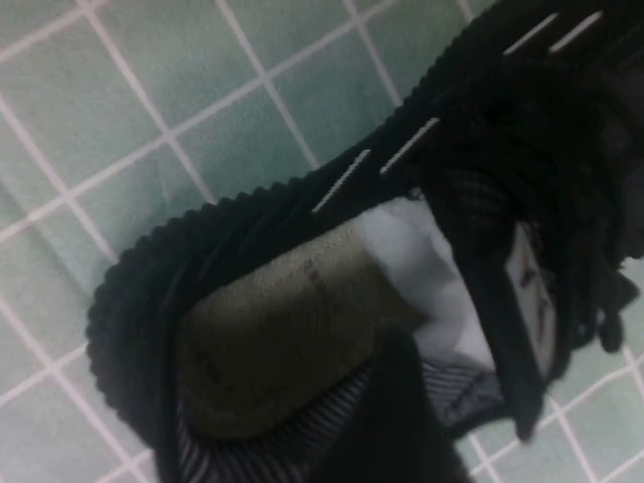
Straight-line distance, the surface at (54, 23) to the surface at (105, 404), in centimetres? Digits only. 13.6
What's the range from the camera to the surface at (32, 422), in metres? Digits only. 0.228
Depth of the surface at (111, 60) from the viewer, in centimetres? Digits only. 21.0
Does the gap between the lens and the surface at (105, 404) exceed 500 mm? no
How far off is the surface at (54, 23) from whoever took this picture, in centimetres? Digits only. 20.3
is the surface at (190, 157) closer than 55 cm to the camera yes
